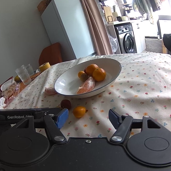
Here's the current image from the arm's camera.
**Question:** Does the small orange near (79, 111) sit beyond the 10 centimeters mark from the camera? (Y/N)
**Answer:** Y

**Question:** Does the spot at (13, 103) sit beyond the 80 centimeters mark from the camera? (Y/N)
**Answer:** N

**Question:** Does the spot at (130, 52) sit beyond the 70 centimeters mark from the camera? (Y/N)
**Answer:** Y

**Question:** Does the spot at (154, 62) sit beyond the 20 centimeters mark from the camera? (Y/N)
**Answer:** Y

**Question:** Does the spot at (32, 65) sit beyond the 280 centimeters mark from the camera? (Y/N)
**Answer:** N

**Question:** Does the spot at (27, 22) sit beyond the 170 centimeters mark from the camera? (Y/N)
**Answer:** N

